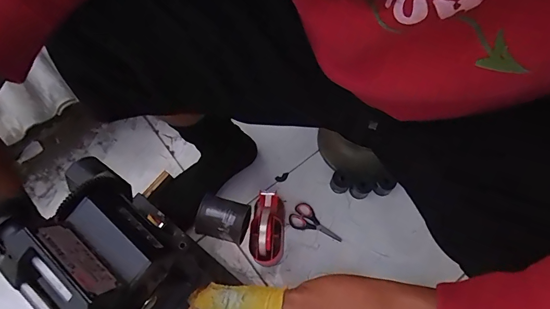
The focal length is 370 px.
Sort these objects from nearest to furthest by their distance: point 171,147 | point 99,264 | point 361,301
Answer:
point 361,301 < point 99,264 < point 171,147

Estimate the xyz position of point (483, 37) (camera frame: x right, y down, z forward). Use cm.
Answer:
(15.0, -8.5, 26.7)

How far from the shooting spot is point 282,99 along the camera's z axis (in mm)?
559

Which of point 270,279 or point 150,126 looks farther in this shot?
point 150,126

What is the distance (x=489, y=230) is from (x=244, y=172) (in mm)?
535

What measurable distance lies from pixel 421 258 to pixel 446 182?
334 millimetres

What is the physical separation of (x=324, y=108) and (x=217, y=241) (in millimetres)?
415

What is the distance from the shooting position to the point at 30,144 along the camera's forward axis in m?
0.89

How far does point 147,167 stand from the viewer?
0.89 meters

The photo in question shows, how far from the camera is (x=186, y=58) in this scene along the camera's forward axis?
47.7 cm

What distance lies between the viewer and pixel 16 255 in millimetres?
258

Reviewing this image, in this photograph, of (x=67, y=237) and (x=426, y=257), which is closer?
(x=67, y=237)

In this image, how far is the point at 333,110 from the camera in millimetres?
571

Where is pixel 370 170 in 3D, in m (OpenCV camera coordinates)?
(0.210, 0.035, 0.809)

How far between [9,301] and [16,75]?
24.79 inches

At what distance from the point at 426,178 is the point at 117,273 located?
0.41 meters

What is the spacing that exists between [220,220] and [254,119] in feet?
0.69

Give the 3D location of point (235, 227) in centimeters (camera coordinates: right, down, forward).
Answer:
(-4.0, 7.5, 37.7)

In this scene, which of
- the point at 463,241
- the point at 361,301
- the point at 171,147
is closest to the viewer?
the point at 361,301

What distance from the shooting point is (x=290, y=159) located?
880 millimetres

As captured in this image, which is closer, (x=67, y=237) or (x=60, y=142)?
(x=67, y=237)

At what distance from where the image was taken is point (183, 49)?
469 mm

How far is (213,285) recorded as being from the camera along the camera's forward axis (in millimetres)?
300
